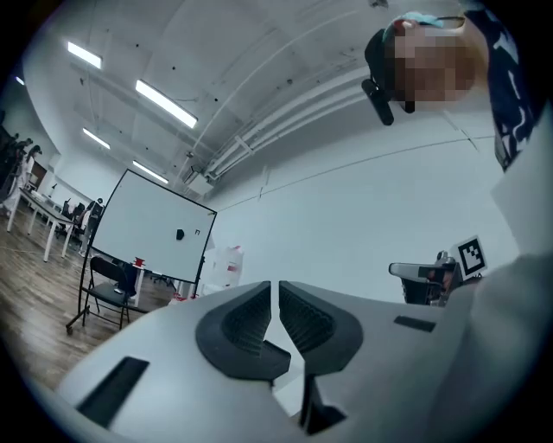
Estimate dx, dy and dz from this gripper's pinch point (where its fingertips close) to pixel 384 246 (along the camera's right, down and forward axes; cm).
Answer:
(69.4, 12.4, 58.0)

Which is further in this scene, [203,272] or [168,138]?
[168,138]

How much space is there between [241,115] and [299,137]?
1238 millimetres

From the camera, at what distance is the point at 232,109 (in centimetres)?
196.8

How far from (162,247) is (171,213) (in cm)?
37.9

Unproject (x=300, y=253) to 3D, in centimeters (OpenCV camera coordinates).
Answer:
(21.4, 29.3, 107.7)

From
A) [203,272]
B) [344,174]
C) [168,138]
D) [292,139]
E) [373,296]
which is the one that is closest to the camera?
[373,296]

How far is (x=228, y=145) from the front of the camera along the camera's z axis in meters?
2.308

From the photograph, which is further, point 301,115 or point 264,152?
point 264,152

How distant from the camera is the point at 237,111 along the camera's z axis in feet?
6.568

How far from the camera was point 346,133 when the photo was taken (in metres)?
1.286

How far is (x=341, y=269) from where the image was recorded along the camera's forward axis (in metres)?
0.808

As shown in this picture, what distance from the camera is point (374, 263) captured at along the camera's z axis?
0.688 meters

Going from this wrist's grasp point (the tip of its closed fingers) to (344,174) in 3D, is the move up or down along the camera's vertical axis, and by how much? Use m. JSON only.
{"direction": "up", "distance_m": 0.469}

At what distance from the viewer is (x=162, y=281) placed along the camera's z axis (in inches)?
116.43

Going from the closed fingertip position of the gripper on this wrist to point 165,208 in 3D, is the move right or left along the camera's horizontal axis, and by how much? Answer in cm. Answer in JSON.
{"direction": "left", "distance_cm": 118.1}

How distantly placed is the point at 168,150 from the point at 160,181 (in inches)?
56.95

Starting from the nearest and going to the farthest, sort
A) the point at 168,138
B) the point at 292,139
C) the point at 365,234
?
the point at 365,234 → the point at 292,139 → the point at 168,138

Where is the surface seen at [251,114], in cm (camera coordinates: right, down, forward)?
(-43.6, -196.4, 206.6)

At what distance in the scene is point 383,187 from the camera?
828 mm

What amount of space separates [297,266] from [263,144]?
5.369ft

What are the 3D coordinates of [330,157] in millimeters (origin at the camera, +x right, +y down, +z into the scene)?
(613, -682, 1305)

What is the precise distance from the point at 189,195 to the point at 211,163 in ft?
8.095

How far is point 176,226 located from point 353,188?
1775 mm

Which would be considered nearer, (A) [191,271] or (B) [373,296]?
(B) [373,296]

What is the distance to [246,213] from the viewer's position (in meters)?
1.876

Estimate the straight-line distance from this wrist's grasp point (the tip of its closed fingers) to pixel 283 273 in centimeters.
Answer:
106.7
